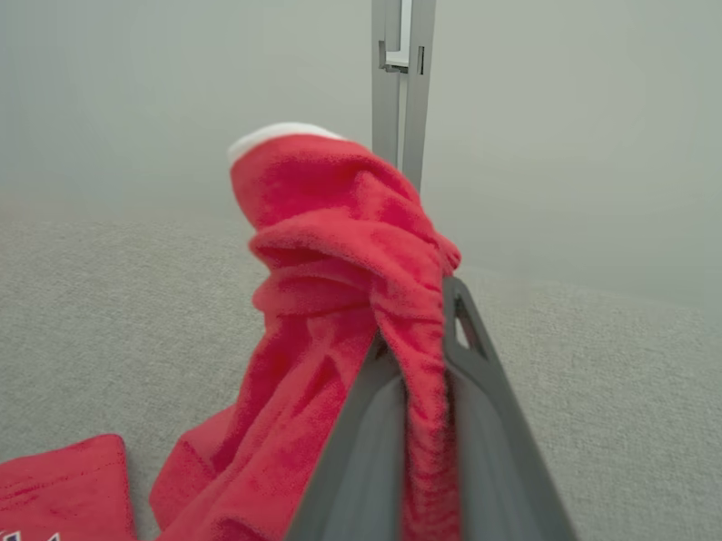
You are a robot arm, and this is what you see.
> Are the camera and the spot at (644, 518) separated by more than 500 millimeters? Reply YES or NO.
NO.
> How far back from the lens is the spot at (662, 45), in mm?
Somewhere near 463 millimeters.
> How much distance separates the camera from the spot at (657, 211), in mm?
I'd estimate 561 millimeters.
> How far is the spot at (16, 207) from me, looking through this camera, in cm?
Roughly 48.7 centimeters.
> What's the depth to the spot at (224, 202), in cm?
Roughly 81.0 centimeters from the viewpoint.
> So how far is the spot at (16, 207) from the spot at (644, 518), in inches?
~23.3 inches
